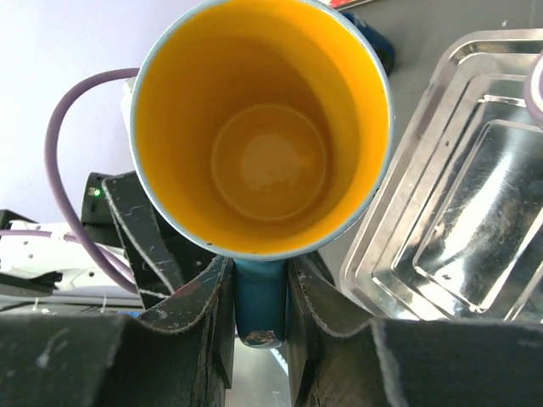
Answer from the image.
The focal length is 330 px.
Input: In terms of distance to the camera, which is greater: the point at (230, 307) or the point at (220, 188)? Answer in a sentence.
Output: Of the point at (230, 307) and the point at (220, 188), the one with the larger depth is the point at (220, 188).
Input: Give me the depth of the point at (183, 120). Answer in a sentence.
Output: The image puts the point at (183, 120) at a depth of 11.9 centimeters.
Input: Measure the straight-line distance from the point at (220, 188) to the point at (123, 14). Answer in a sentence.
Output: Measured point to point, the point at (220, 188) and the point at (123, 14) are 69.4 centimeters apart.
